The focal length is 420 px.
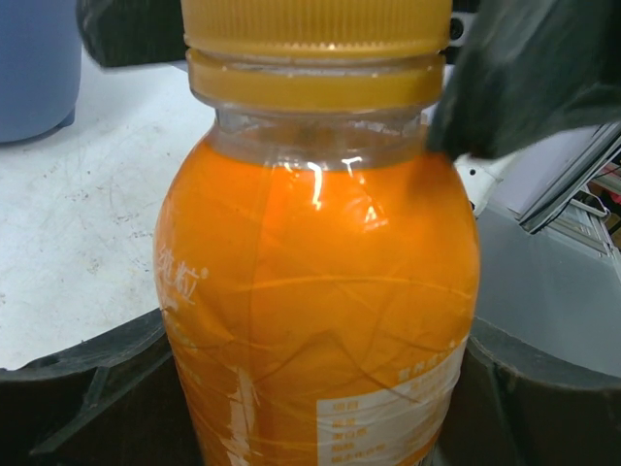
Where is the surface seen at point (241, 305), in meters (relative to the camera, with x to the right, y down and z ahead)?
(-0.011, 0.011, 0.067)

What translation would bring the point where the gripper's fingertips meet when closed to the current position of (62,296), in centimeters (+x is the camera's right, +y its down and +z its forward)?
(-24.1, 4.2, 26.4)

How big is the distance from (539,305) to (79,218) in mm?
662

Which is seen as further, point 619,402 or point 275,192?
point 275,192

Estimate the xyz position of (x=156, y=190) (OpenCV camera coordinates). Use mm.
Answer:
(-193, -53, 543)

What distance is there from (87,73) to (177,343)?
0.707 meters

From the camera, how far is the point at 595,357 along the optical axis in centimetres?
61.5

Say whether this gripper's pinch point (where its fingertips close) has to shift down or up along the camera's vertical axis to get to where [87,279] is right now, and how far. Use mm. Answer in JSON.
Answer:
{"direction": "down", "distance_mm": 28}

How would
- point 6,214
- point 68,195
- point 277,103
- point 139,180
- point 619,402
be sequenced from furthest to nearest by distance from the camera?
point 139,180, point 68,195, point 6,214, point 277,103, point 619,402

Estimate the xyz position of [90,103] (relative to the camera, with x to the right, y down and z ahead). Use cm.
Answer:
(-31.1, -18.4, 61.4)

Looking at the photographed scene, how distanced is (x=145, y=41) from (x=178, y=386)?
0.080 m

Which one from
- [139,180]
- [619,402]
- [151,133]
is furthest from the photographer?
[151,133]

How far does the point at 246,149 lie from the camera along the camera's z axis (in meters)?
0.069

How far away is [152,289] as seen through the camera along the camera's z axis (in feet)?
1.472

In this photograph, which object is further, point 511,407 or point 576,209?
point 576,209

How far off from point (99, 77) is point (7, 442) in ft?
2.356

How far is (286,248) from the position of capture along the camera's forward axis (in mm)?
65

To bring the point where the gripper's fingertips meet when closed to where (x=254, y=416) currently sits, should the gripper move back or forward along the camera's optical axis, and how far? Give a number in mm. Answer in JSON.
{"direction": "back", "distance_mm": 73}

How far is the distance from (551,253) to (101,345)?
84.9cm

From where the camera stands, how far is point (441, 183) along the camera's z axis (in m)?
0.072

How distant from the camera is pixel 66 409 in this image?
0.197ft

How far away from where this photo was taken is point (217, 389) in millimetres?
77

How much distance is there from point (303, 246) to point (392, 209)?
16 mm

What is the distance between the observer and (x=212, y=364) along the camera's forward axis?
0.074 m

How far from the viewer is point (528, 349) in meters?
0.083

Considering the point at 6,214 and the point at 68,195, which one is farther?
the point at 68,195

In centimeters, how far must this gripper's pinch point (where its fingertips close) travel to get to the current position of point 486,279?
57.8
